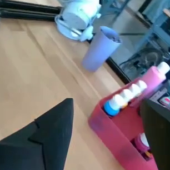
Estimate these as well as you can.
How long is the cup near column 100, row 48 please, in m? 0.15
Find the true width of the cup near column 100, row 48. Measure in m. 0.07
